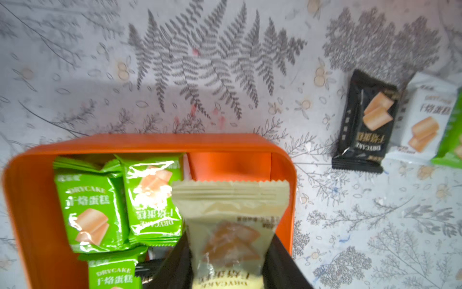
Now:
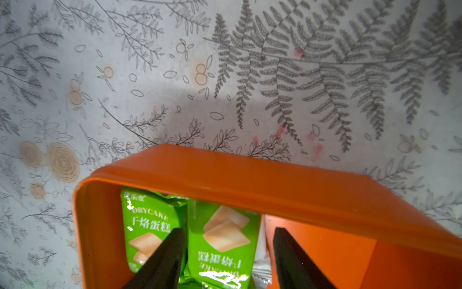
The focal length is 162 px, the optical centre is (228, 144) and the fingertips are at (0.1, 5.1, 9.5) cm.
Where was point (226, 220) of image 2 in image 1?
[155, 179]
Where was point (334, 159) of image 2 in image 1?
[233, 125]
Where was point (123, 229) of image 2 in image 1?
[61, 213]
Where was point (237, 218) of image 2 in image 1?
[163, 174]
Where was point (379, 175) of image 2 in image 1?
[263, 132]
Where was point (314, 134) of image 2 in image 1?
[217, 109]
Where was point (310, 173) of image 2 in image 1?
[219, 136]
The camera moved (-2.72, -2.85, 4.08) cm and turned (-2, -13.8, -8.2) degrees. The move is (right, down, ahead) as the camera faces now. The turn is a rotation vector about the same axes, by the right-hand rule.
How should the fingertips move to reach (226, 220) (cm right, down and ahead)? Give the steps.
Match in image 1: (155, 179)
Lens distortion: small
Corrected for the turn = (155, 179) rotated by (2, 13.8, 8.2) degrees = (195, 163)
Disparity in y = 163 − 220 = -57 px
Pixels from centre = 163 − 144 = 19 px
Depth = (focal length × move down − pixels from centre × move ahead) / disparity = (162 × (-2.85) − 19 × 4.08) / (-57) = (-461.7 − 77.52) / (-57) = -539.22 / (-57) = 9.5 cm
Right of the camera ≈ -0.1 cm
Down from the camera ≈ 4.2 cm
Offset = (right, down, depth) − fingertips = (-0.1, 4.2, 9.5) − (0.1, 5.1, 9.5) = (-0.2, -0.9, 0.0) cm
Between the fingers? yes
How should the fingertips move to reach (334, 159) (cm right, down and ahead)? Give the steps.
Match in image 1: (233, 125)
Lens distortion: small
Corrected for the turn = (233, 125) rotated by (2, 13.8, 8.2) degrees = (276, 122)
Disparity in x = 276 − 334 = -58 px
Pixels from centre = 276 − 228 = 48 px
Depth = (focal length × move right − pixels from centre × move ahead) / disparity = (162 × (-2.72) − 48 × 4.08) / (-58) = (-440.64 − 195.84) / (-58) = -636.48 / (-58) = 11.0 cm
Right of the camera = (x − centre x) × depth / focal length = (334 − 228) × 11.0 / 162 = 7.2 cm
Down from the camera = (y − centre y) × depth / focal length = (159 − 144) × 11.0 / 162 = 1.0 cm
Offset = (right, down, depth) − fingertips = (7.2, 1.0, 11.0) − (0.1, 5.1, 9.5) = (7.1, -4.1, 1.5) cm
Between the fingers? no
